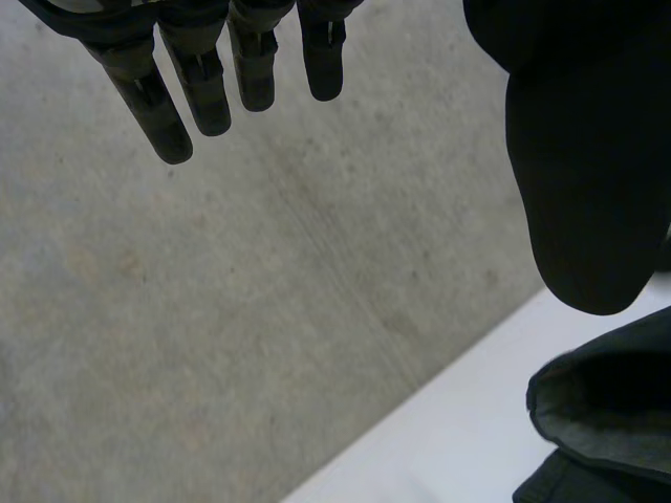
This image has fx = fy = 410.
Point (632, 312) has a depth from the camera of four hundred sixty-nine millimetres.
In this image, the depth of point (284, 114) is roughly six hundred fifty-nine millimetres.
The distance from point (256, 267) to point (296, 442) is two hundred sixty-five millimetres.
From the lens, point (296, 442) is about six hundred three millimetres away.
